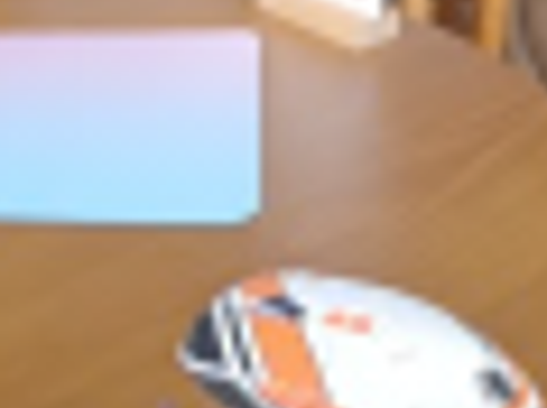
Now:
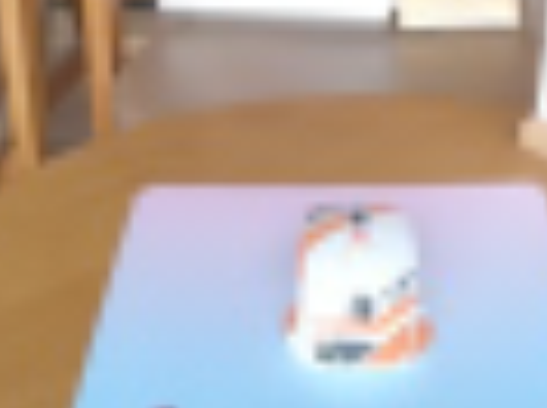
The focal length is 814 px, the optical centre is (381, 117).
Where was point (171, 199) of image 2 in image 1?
out of view
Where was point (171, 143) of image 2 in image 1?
out of view
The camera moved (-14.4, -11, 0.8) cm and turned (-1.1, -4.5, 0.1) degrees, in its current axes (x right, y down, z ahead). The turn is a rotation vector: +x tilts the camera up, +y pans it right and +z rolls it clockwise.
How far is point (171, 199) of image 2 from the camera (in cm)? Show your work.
Same point in image 1: out of view, so can't triangulate
Depth ≈ 50.3 cm
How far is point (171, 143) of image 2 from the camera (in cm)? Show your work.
Same point in image 1: out of view, so can't triangulate
Depth ≈ 56.4 cm
